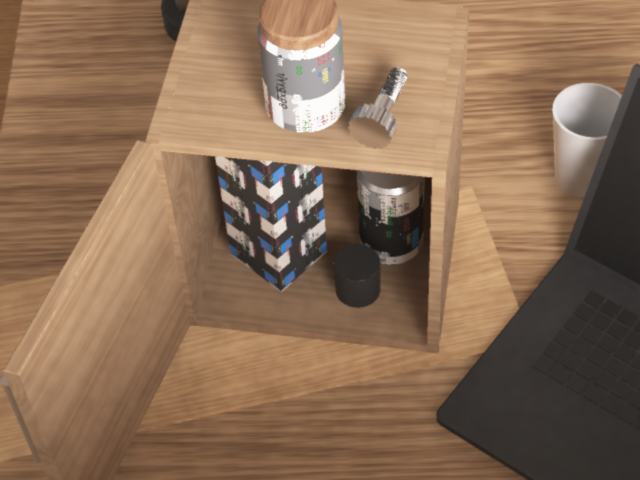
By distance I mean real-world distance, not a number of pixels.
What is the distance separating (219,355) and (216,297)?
64 millimetres

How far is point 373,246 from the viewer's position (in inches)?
56.37

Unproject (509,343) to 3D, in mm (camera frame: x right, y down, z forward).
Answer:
(187, 102, 1391)

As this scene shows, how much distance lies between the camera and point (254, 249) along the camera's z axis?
1417 millimetres

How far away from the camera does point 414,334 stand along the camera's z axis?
1.40 meters

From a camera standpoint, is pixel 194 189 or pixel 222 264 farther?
pixel 222 264

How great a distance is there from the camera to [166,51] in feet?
5.48

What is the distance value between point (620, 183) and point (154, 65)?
579 mm

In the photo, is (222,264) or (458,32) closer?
(458,32)

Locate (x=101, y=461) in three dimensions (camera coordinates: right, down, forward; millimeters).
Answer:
(-199, 202, 1287)

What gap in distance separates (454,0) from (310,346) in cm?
52.0

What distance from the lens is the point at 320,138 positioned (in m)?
1.20

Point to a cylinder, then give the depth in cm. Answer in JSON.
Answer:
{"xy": [357, 275], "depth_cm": 138.9}

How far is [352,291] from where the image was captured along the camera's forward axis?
1.40 m

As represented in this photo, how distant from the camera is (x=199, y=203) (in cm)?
138.7

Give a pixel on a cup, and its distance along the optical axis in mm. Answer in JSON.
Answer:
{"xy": [582, 119], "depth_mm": 1501}

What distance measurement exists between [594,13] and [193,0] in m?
0.58

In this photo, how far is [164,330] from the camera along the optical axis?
1359mm

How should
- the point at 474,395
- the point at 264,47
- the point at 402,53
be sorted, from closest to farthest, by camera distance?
the point at 264,47 → the point at 402,53 → the point at 474,395
